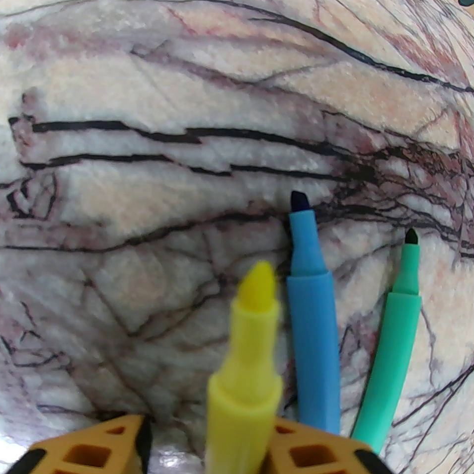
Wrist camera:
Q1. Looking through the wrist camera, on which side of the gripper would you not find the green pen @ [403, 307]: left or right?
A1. Left.

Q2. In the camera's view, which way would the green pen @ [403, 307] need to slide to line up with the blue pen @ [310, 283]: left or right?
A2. Left.

